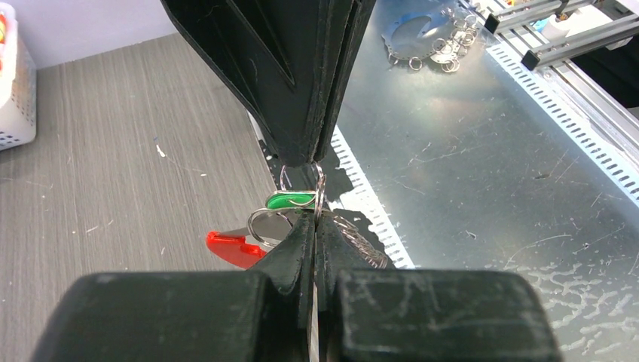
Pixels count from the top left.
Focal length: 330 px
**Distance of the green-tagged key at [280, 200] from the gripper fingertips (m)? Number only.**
0.018

